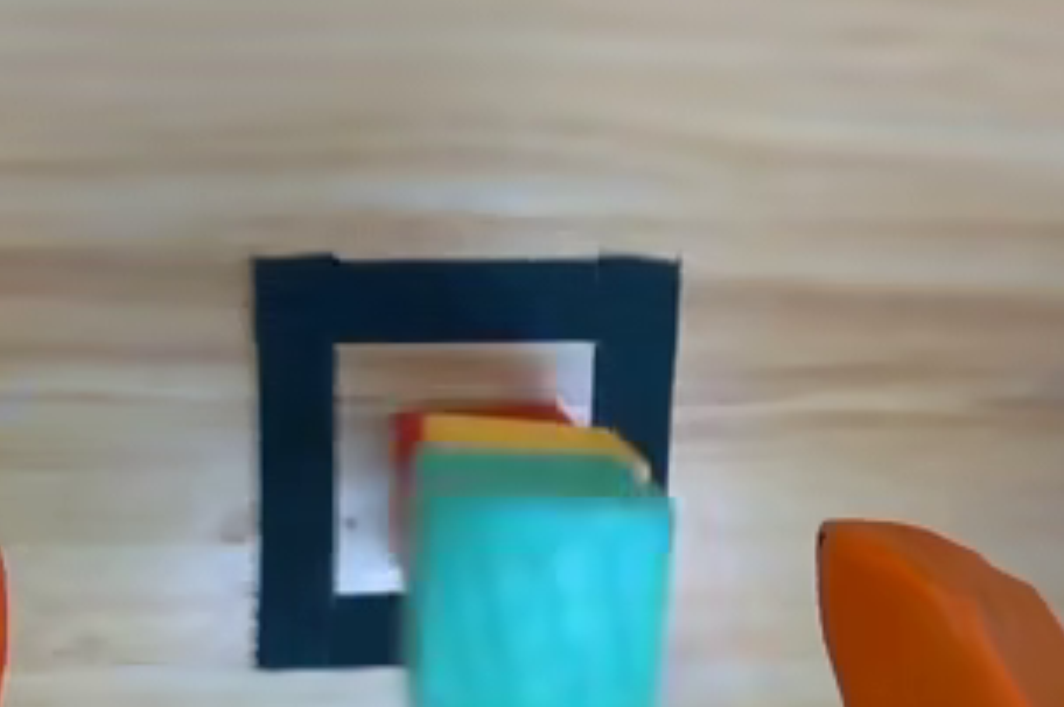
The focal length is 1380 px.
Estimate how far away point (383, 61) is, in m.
0.319
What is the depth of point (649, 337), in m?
0.334
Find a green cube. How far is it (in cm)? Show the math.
Position in the image: (537, 551)
Edges: (410, 586), (665, 599)
Apparent span = √((665 − 410)² + (599 − 586)²) = 255 px
Physical span ≈ 4.2 cm
Depth = focal length × physical span ÷ apparent span = 1380 × 4.2 ÷ 255 = 22.7 cm
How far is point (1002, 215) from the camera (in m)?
0.328
